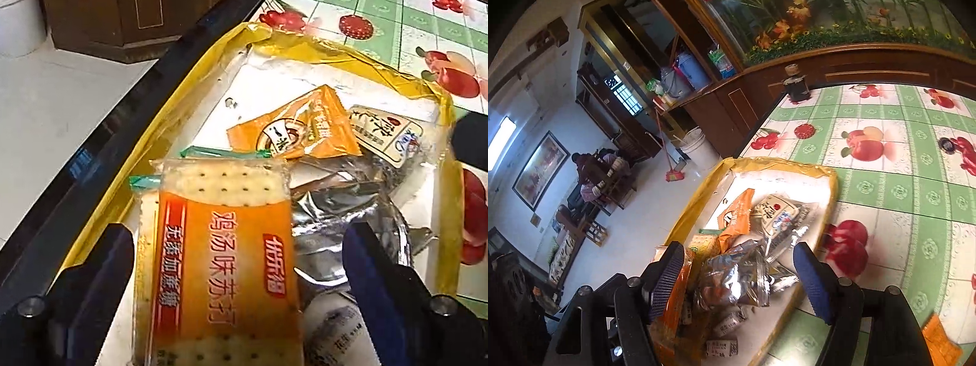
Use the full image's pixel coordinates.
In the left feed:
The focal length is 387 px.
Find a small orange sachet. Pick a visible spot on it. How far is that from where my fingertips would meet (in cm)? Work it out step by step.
Where the fingertips would meet: pixel (235, 228), depth: about 13.1 cm
Small orange sachet: pixel (294, 125), depth: about 24.9 cm
Forward = object depth - fingertip depth = 24.9 - 13.1 = 11.8 cm
Right of the fingertips: about 3.8 cm
Down from the fingertips: about -3.7 cm
Total distance = sqrt(forward^2 + right^2 + down^2) = sqrt(11.8^2 + 3.8^2 + (-3.7)^2) = 12.9 cm
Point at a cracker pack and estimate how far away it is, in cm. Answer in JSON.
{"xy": [222, 285], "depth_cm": 13.4}
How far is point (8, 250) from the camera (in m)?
0.212
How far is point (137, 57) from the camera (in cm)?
158.8
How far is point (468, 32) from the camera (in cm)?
43.9
